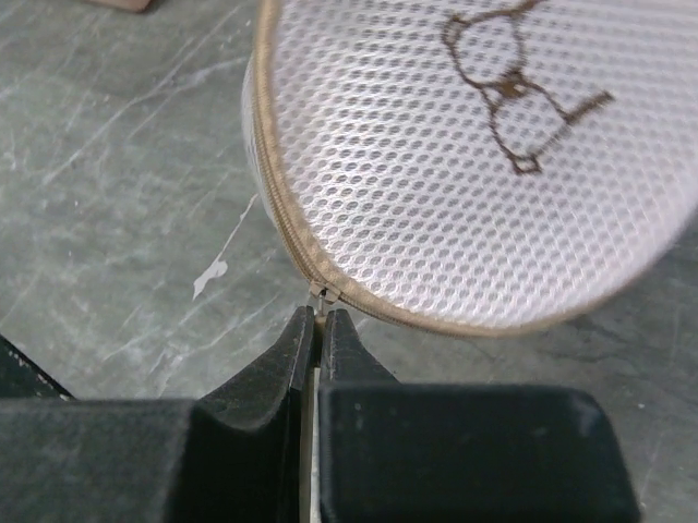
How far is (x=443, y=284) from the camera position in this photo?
0.142 meters

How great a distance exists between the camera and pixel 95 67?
43.4cm

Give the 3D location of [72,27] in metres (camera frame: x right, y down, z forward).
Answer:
(-0.275, -0.232, 0.461)

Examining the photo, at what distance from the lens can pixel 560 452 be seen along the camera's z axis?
0.031m

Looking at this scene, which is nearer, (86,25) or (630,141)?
(630,141)

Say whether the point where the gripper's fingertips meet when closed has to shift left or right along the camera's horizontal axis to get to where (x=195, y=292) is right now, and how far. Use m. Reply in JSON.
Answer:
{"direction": "left", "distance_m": 0.101}

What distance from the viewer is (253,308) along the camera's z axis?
316 millimetres

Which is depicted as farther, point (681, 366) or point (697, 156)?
point (681, 366)

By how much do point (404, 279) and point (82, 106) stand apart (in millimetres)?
409

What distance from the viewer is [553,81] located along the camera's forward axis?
14.3 centimetres

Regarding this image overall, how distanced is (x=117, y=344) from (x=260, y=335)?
4.38 inches

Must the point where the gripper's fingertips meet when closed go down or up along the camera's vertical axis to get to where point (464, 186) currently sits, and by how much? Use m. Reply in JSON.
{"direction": "up", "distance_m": 0.041}

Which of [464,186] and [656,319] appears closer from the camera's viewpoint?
[464,186]

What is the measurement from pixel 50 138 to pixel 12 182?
5.1 centimetres

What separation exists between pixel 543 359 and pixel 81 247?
34.5 cm

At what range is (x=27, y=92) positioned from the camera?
1.471ft

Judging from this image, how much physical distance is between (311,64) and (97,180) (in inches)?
12.38

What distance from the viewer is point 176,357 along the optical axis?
320mm

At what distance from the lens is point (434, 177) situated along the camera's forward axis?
0.143 m

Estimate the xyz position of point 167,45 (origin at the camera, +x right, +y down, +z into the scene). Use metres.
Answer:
(-0.163, -0.194, 0.418)

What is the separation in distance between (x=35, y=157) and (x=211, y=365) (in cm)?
27.2

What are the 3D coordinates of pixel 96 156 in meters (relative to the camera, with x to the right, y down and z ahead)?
(-0.216, -0.090, 0.398)

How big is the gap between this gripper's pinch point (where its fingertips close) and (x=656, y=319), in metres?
0.202

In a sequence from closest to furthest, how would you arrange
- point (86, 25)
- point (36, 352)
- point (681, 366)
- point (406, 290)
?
point (406, 290), point (681, 366), point (36, 352), point (86, 25)

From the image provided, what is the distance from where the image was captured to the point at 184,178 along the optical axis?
1.200 ft

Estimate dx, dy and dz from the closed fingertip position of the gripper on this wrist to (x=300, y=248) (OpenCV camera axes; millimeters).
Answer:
(-7, -22, -5)

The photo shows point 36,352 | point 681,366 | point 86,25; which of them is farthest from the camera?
point 86,25
